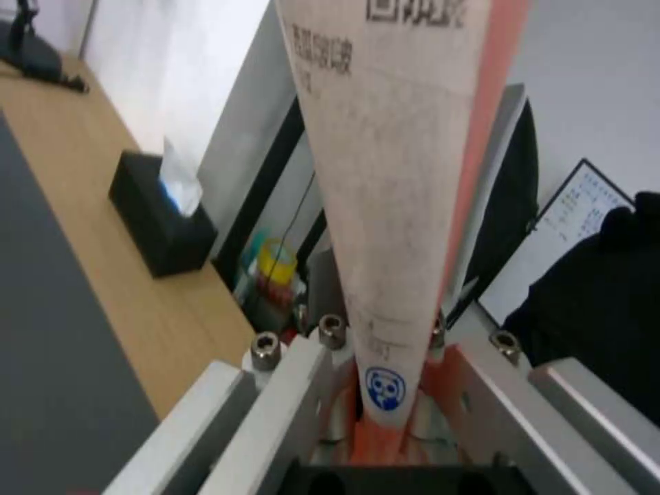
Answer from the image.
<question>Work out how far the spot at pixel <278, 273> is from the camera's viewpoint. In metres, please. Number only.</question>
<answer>1.012</answer>
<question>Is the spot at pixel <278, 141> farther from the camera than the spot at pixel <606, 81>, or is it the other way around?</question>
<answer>spot at pixel <606, 81></answer>
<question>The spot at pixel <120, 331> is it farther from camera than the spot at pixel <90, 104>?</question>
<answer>No</answer>
